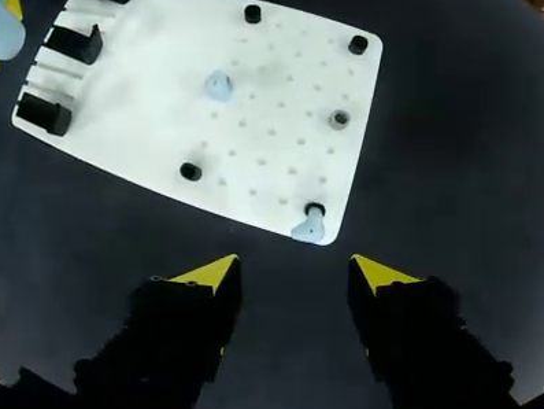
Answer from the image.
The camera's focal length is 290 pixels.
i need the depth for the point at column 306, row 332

Around 0.189 m

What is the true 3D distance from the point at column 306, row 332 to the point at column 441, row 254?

Around 0.114 m

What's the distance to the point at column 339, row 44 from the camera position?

Around 0.185 m

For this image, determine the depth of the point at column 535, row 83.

Around 0.188 m

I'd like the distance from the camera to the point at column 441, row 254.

Around 0.189 m

